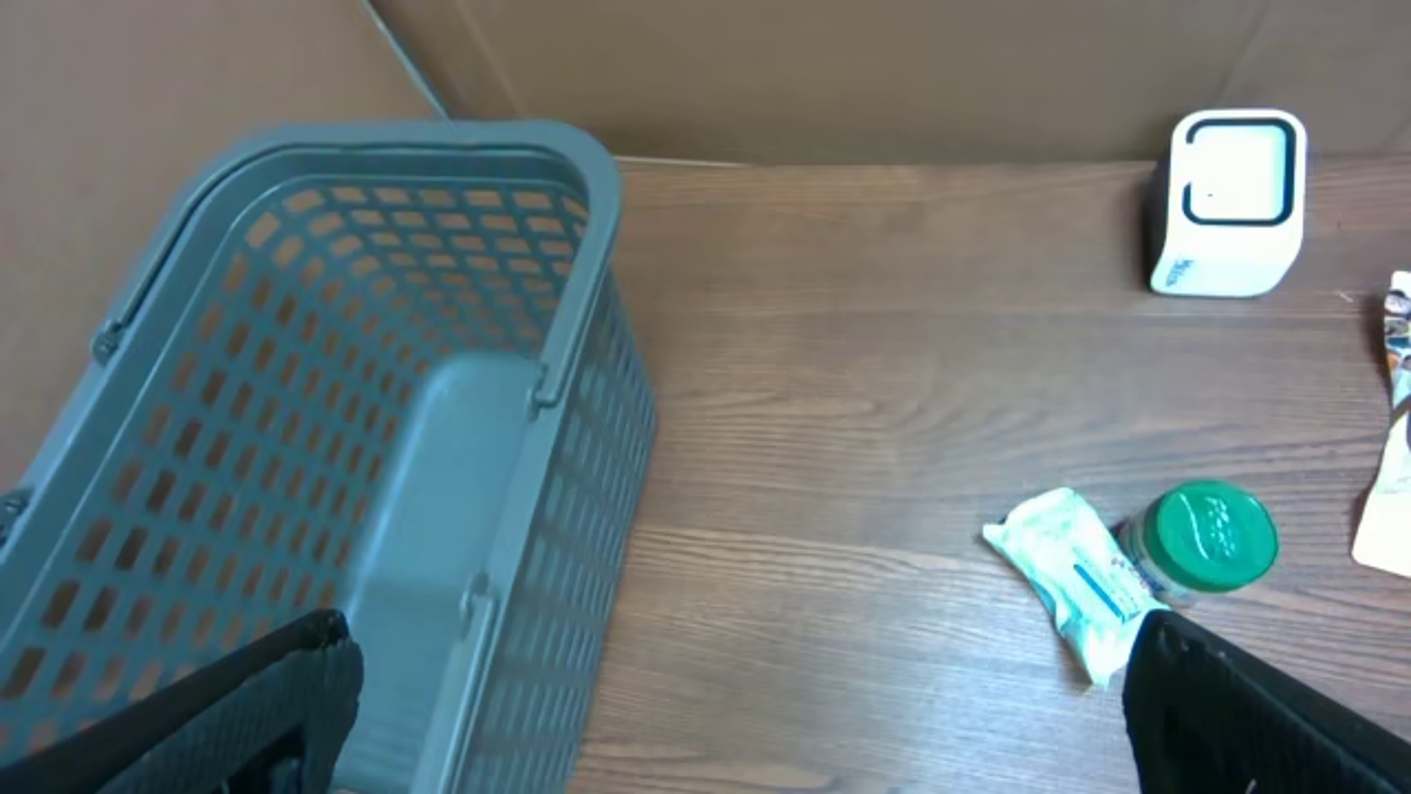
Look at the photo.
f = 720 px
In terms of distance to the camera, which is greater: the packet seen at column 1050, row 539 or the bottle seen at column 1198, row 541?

packet

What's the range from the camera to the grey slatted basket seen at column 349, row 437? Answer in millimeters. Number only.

589

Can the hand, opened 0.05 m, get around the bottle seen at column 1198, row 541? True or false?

false

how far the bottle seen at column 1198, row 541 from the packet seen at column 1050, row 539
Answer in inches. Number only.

4.0

